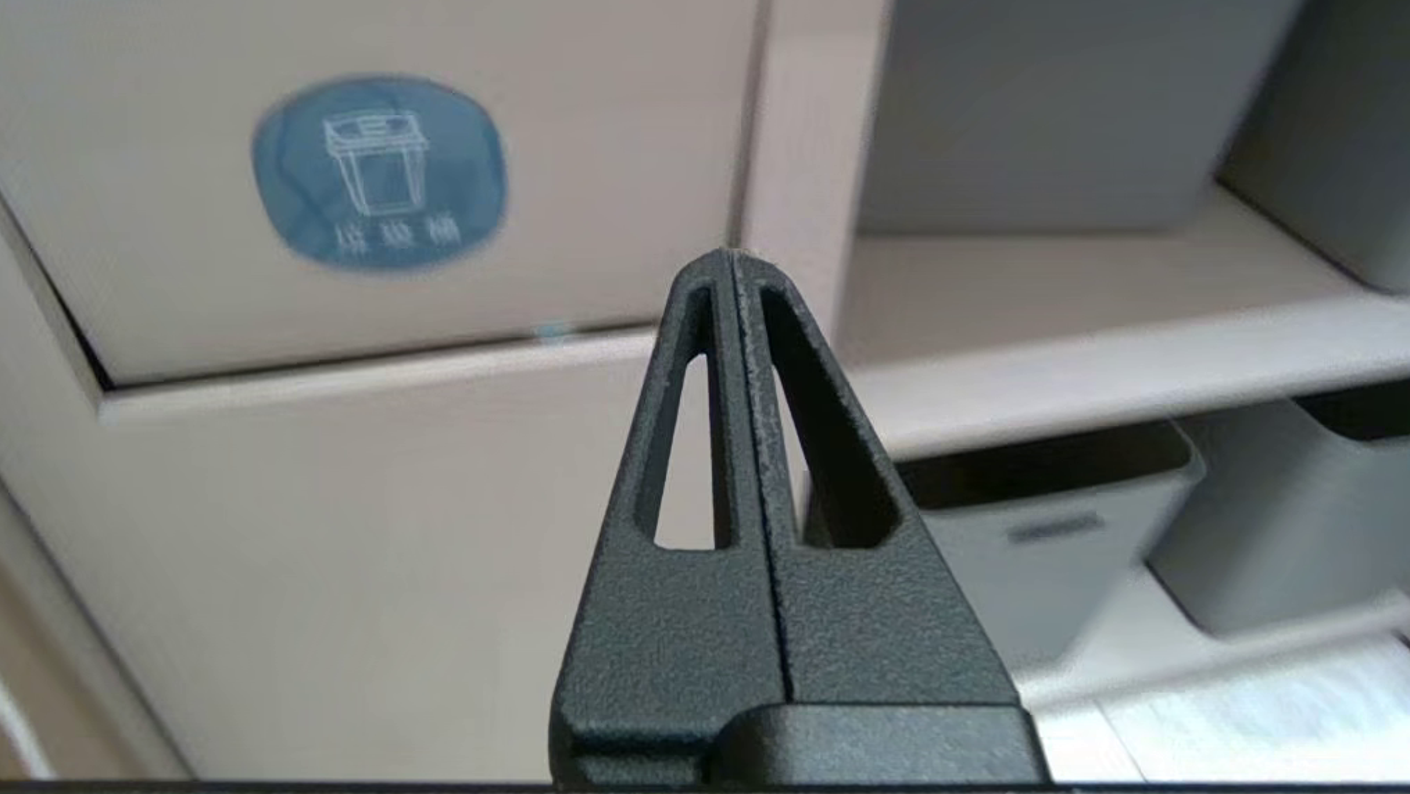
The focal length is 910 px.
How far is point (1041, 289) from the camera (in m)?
0.703
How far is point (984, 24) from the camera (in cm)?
61.9
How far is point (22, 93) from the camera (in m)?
0.314
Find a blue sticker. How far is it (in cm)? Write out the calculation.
Position in the image: (378, 153)
Edge pixels: (256, 173), (504, 173)
Span in the image = 504 − 256 = 248 px
Actual span ≈ 9.9 cm
Depth = focal length × actual span / span in the image = 910 × 9.9 / 248 = 36.3 cm
